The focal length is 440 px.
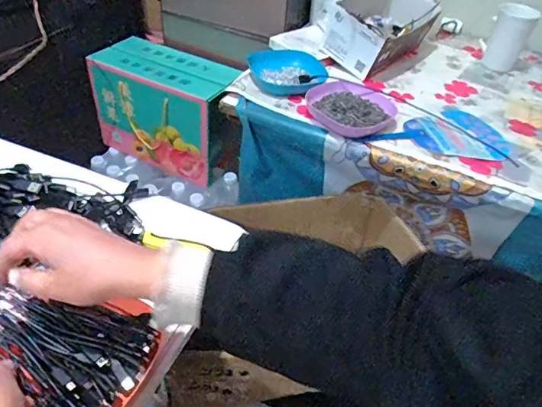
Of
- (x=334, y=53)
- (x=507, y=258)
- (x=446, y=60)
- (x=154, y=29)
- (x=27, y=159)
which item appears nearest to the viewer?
(x=27, y=159)

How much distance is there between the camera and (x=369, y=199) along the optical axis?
31.90 inches

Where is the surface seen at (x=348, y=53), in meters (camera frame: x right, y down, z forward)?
(0.146, -0.282, 0.835)

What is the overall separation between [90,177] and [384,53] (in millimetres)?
564

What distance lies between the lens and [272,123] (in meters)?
0.744

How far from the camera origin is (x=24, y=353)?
1.293 feet

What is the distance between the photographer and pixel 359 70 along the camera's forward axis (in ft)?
2.790

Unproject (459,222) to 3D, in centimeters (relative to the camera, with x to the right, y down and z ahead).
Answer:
(31.9, 3.2, 74.9)

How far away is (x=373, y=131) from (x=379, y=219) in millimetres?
182

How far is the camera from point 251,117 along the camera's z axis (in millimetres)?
755

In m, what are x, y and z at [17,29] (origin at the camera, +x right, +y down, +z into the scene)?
(-0.458, -0.315, 0.799)

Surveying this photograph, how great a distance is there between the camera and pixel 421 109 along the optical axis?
2.548 ft

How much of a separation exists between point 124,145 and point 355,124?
0.626 meters

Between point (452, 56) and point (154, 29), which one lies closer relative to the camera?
point (452, 56)

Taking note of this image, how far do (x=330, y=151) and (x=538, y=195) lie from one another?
1.036 feet

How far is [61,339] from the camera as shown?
1.325ft

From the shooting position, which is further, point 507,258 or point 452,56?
point 452,56

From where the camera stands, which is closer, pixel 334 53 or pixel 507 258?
pixel 507 258

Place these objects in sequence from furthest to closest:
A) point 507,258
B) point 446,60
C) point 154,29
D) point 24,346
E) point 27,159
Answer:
point 154,29, point 446,60, point 507,258, point 27,159, point 24,346

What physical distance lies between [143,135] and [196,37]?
25.9 centimetres

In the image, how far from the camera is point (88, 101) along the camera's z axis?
105.9 centimetres

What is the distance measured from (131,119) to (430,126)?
0.664m

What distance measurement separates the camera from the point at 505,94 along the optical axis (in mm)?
882
